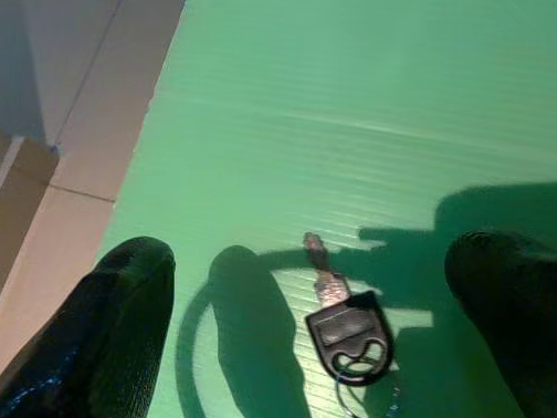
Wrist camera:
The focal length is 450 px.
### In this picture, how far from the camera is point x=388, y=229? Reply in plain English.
Looking through the camera, point x=388, y=229 is about 4.7 in away.

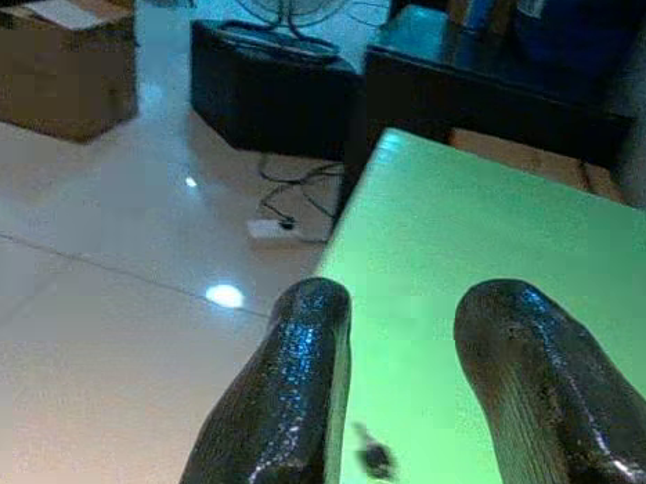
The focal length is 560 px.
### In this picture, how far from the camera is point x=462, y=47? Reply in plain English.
Looking through the camera, point x=462, y=47 is about 44.8 in away.

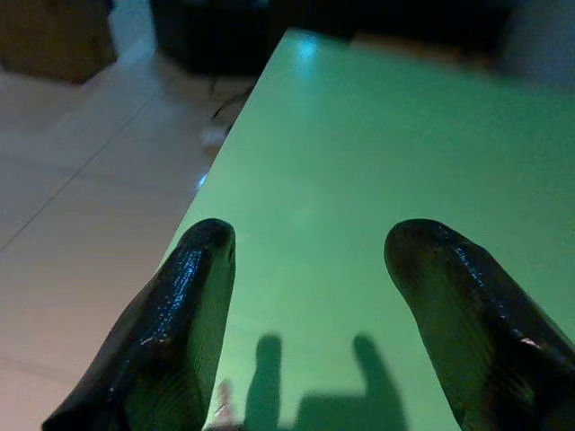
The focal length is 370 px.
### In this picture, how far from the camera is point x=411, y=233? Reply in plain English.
Looking through the camera, point x=411, y=233 is about 3.6 in away.

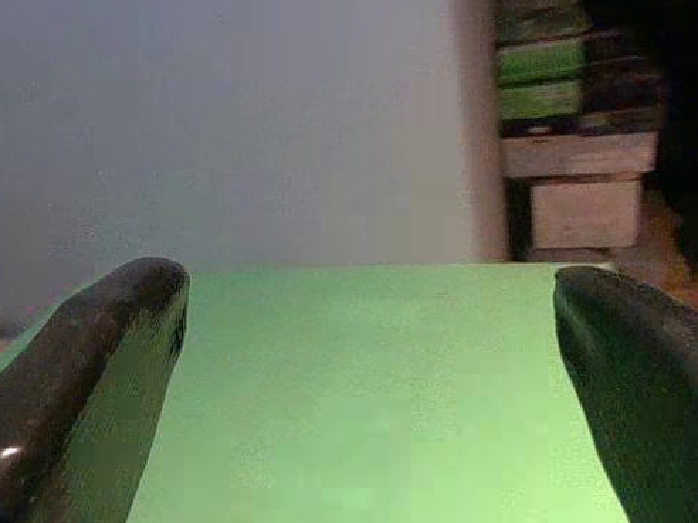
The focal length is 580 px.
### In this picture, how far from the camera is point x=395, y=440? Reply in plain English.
Looking through the camera, point x=395, y=440 is about 16.7 in away.

